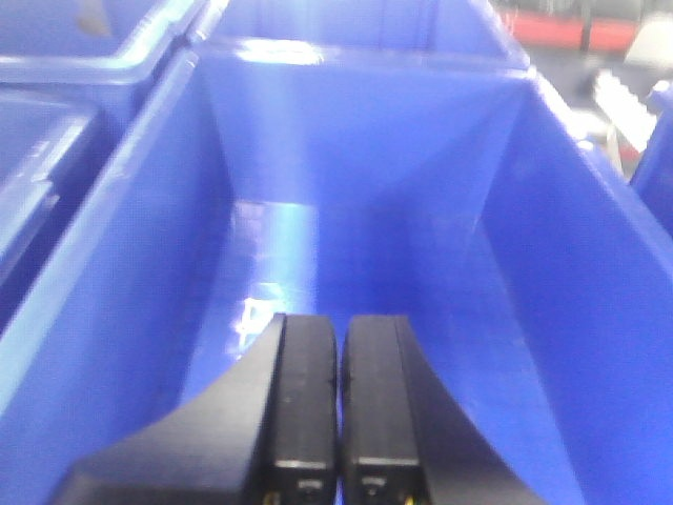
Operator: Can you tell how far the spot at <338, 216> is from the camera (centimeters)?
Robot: 58.7 centimeters
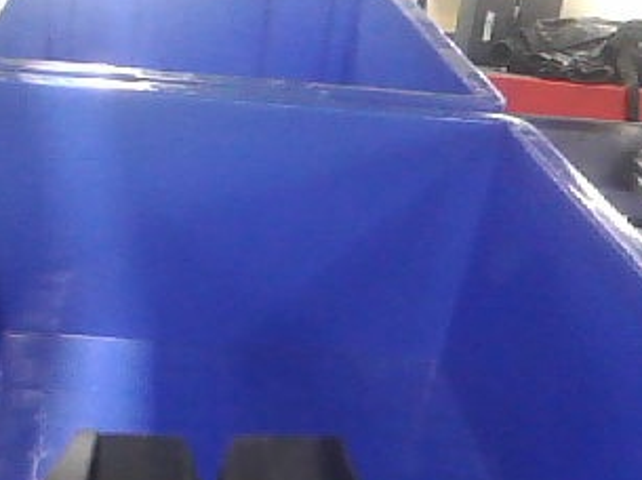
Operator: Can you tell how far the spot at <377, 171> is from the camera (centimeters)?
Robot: 63.4 centimeters
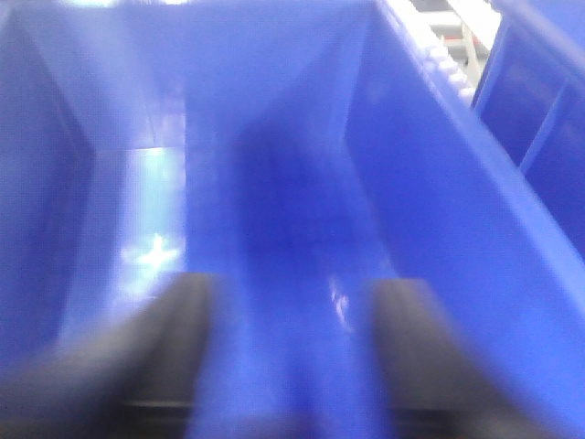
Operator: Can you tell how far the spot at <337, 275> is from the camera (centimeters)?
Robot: 40.6 centimeters
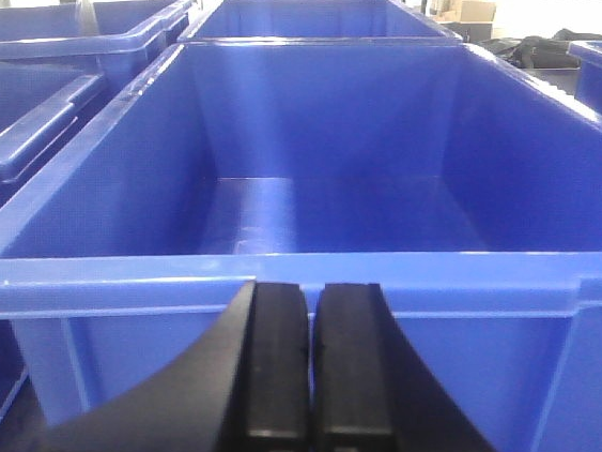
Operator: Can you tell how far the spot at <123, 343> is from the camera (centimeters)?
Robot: 21.4 centimeters
